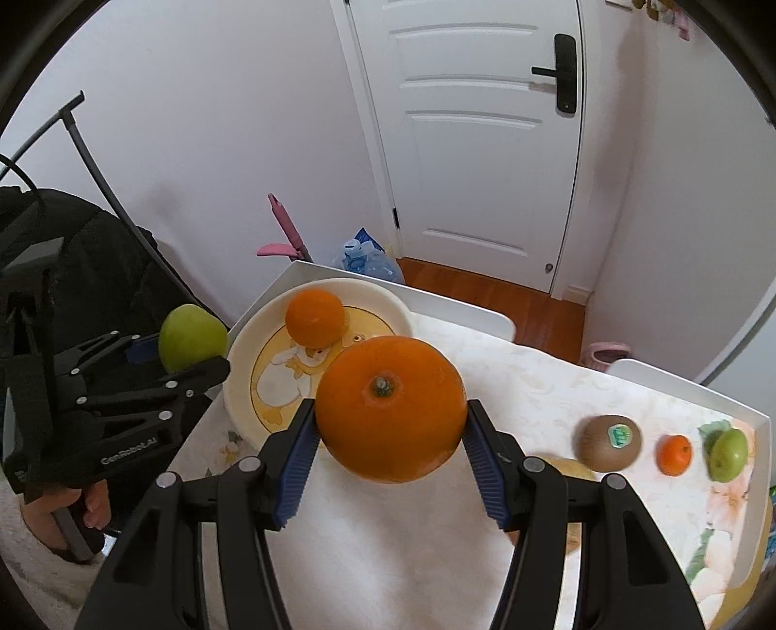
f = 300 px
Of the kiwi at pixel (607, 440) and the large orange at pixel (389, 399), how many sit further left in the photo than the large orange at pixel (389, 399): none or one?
none
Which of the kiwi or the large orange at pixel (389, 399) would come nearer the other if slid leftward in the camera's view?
the kiwi
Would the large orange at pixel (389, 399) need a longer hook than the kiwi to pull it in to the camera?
no
